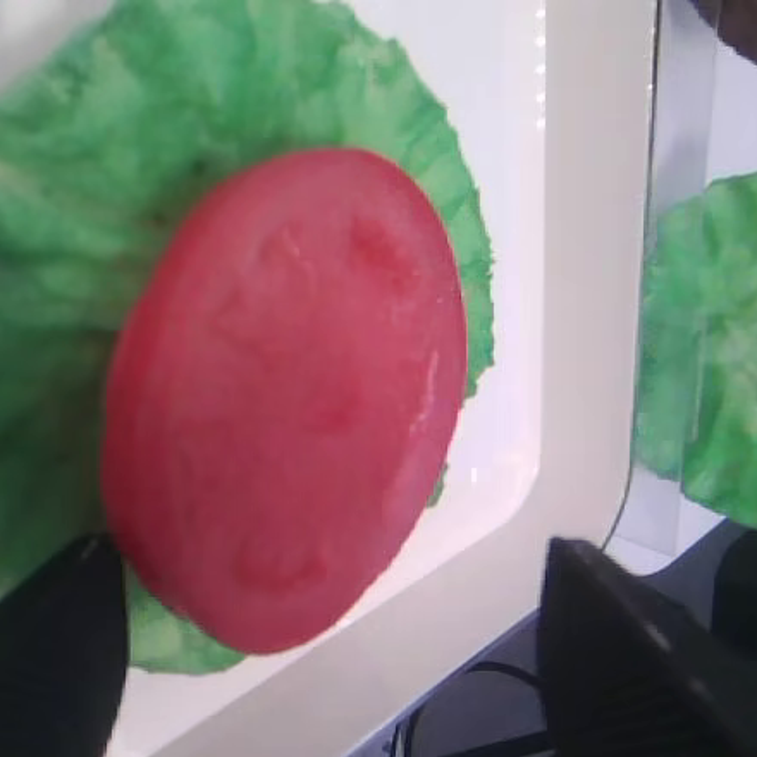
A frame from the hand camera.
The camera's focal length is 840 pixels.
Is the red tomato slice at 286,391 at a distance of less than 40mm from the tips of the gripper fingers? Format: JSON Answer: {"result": true}
